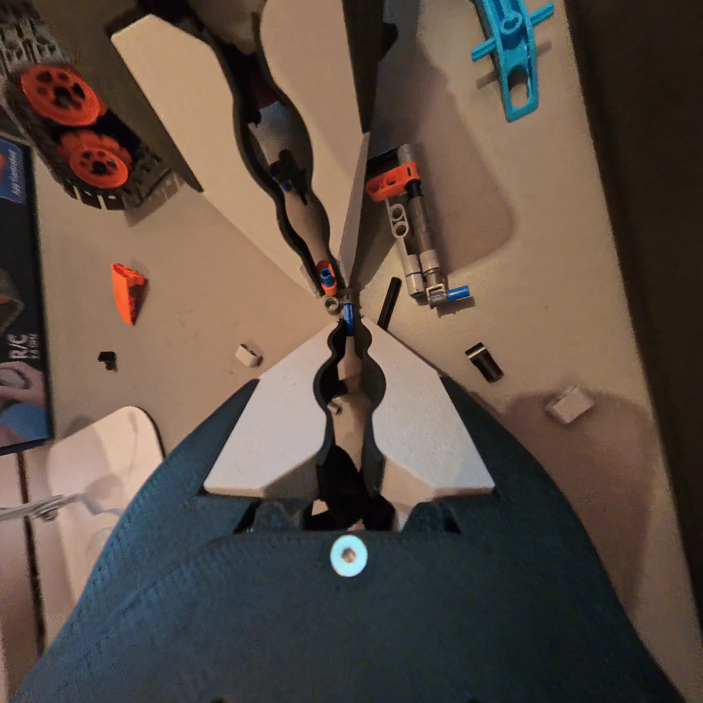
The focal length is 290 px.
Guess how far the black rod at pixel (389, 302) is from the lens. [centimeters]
14 centimeters
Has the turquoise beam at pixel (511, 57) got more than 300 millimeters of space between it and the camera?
no
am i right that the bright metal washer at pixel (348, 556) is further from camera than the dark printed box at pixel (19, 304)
no
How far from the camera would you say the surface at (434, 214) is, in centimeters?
14 centimeters
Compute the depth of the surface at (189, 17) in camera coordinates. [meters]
0.09 meters
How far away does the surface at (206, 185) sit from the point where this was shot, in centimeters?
10 centimeters
